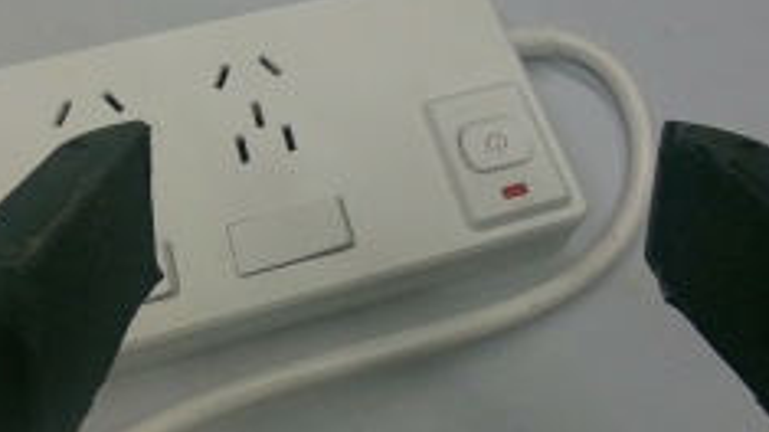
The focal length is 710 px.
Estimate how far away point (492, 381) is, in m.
0.186
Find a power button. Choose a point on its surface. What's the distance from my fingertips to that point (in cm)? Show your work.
Where the fingertips would meet: at (392, 161), depth ≈ 11.2 cm
Power button: at (492, 142), depth ≈ 18.8 cm
Forward = object depth - fingertip depth = 18.8 - 11.2 = 7.6 cm
Right of the fingertips ≈ 3.3 cm
Down from the fingertips ≈ -0.1 cm
Straight-line distance = √(forward² + right² + down²) = √(7.6² + 3.3² + (-0.1)²) = 8.3 cm
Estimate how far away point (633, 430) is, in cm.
18.2
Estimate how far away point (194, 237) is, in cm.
17.7
